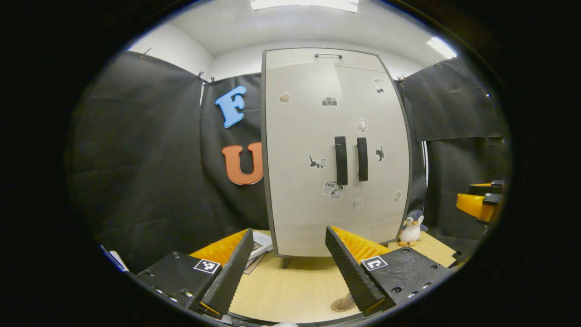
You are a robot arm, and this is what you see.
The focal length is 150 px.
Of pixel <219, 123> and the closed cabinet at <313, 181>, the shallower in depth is the closed cabinet at <313, 181>.
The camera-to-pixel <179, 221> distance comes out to 65.5 cm.
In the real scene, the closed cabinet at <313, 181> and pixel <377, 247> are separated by 33.9 cm, point to point.
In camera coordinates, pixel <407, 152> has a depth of 38.1 cm.
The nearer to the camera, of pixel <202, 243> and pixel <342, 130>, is pixel <342, 130>.
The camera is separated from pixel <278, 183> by 43.8 cm.
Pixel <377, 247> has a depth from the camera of 8.3 cm.
